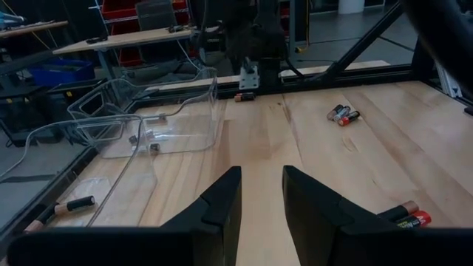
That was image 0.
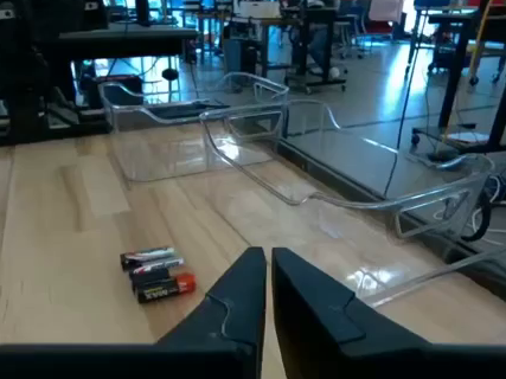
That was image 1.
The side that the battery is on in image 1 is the left.
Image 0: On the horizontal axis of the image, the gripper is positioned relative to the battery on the left.
